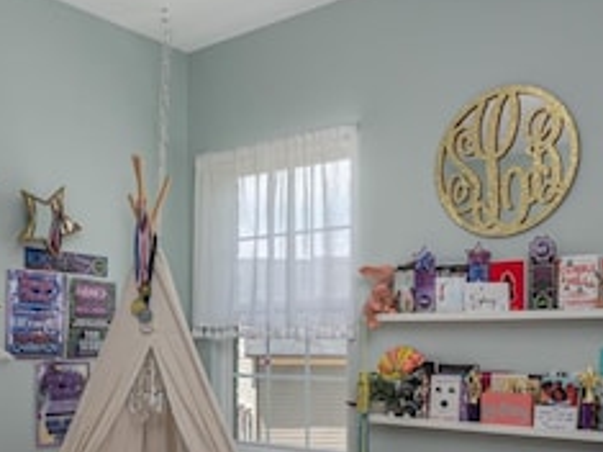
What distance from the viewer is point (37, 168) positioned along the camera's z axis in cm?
376

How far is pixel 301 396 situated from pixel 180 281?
1.03m

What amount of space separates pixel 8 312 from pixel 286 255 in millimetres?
1381

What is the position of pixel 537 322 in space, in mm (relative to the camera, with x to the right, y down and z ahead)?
(950, 404, 3105)

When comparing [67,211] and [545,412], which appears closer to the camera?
[545,412]

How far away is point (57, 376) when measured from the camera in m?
3.67

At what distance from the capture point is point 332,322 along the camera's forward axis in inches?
147

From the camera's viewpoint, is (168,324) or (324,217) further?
(324,217)

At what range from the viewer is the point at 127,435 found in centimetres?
315

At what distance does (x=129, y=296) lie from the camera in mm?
3178

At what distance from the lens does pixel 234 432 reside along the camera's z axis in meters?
4.16

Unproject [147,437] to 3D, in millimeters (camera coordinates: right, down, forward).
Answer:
(-680, 938, 3247)

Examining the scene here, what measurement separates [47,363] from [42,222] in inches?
27.1

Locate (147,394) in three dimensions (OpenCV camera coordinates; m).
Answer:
(-0.66, 0.73, 3.19)

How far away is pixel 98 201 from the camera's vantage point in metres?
4.02

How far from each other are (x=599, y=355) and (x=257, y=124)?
216 cm

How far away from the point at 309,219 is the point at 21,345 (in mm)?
1525

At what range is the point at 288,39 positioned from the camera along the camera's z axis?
164 inches

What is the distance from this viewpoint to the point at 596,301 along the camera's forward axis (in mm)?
2900

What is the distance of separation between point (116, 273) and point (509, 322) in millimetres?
2034
